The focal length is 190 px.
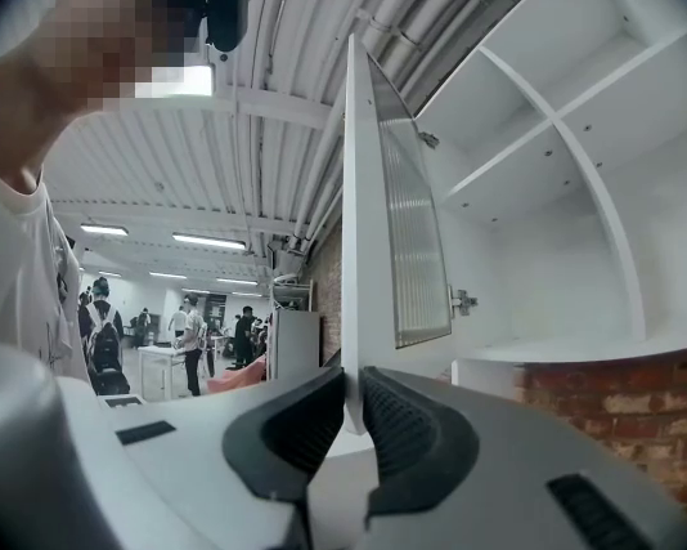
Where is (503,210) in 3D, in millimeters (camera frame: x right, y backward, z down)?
(386, -373, -155)

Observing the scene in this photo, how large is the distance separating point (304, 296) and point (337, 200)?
1.731 meters

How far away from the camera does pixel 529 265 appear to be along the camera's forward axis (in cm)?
36.3

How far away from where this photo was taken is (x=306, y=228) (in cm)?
268.7

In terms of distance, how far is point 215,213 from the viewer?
8.826 feet

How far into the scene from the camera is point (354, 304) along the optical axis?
119 mm

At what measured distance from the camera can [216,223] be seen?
2684 mm

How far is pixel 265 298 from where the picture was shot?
3891 millimetres

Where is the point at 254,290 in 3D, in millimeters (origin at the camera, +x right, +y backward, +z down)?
(-1827, -3780, 317)

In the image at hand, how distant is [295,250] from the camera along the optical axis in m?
3.238

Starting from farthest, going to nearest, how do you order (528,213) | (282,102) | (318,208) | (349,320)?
1. (318,208)
2. (282,102)
3. (528,213)
4. (349,320)

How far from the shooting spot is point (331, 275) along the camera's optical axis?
2300mm

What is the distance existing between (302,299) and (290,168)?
6.366 ft

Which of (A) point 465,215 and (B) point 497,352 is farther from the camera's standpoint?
(A) point 465,215

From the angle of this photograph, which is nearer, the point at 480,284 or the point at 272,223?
the point at 480,284

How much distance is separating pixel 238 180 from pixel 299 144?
91.0cm

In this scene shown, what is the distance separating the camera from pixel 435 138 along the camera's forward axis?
0.459 m

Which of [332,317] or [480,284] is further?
[332,317]

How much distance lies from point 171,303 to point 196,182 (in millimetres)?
2613

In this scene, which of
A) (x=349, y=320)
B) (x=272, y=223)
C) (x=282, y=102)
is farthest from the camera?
(x=272, y=223)

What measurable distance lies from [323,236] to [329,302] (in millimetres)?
1113

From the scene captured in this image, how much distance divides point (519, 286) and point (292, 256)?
3.534 meters

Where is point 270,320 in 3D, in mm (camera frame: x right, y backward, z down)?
(-905, -2314, 560)
